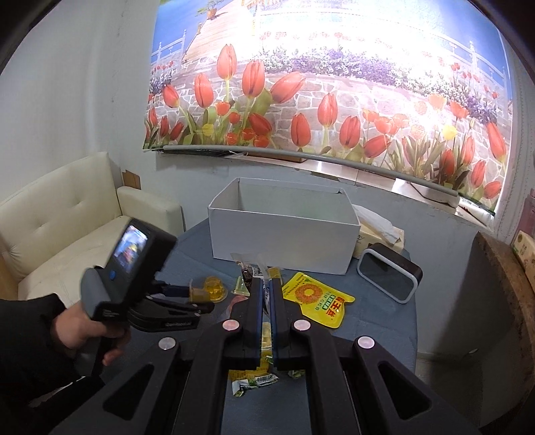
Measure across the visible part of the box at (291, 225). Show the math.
Physical span ≈ 28.1 cm
Edges: (208, 216), (358, 233)
Span in the image = √((358 − 208)² + (233 − 216)²) = 151 px
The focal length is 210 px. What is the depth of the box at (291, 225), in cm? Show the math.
Distance from the camera = focal length × physical span ÷ span in the image = 210 × 28.1 ÷ 151 = 39.1 cm
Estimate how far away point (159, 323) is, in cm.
17.6
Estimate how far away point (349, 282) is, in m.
0.38
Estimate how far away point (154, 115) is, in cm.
70.4
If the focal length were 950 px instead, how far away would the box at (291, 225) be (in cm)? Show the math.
Distance from the camera = focal length × physical span ÷ span in the image = 950 × 28.1 ÷ 151 = 176.8 cm
